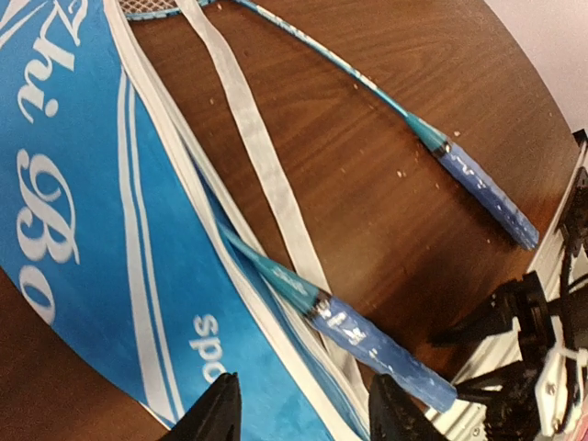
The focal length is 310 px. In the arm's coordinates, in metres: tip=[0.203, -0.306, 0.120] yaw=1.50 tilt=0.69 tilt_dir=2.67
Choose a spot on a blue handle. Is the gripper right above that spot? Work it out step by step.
Blue handle: pixel (337, 321)
Spot straight below the gripper: (257, 344)
Error right in the picture: about 0.049 m
Error up in the picture: about 0.015 m
Picture right, in the arm's axes = (cos(yaw), sin(yaw)) = (cos(1.50), sin(1.50)) = (0.071, 0.997)
Picture up, in the arm's axes = (-sin(yaw), cos(yaw)) = (-0.997, 0.071)
Move = error right * picture right + error up * picture up = 0.049 * (0.071, 0.997) + 0.015 * (-0.997, 0.071) = (-0.011, 0.050) m
Target = tip + move = (0.203, -0.306) + (-0.011, 0.050) = (0.192, -0.256) m
Distance to move = sqrt((-0.011)^2 + 0.050^2) = 0.051 m
Lined up (within 0.02 m)? 0.051 >= 0.02, so no
